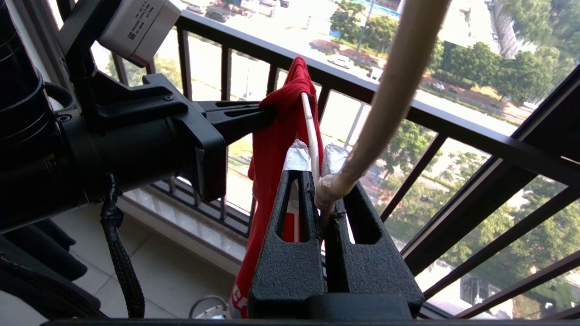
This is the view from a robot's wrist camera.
Question: From the camera, how far is the spot at pixel (195, 168)? Measure in inches.
Answer: 6.9 in.

Question: Based on this photo, what's the distance between the spot at pixel (135, 116) and the spot at pixel (158, 86)? Measure in inches.
Answer: About 1.0 in, straight-line.

Question: Need depth of the spot at pixel (217, 160) from the camera. Measure in inches.
Answer: Estimated at 6.5 in.

Question: Camera distance of the spot at pixel (158, 86)? Measure in inches.
Answer: Roughly 6.8 in.

Question: Depth reading at the spot at pixel (194, 125)? Measure in inches.
Answer: About 6.5 in from the camera.

Question: At what distance from the camera does the spot at pixel (180, 125) appear? Measure in inches.
Answer: Looks like 6.7 in.

Question: The spot at pixel (177, 125): more than 3.5 in from the lens or not? (yes/no)
Answer: yes

Question: How far away from the viewer does the spot at pixel (135, 116) sit? Measure in inches.
Answer: It's roughly 6.4 in from the lens.

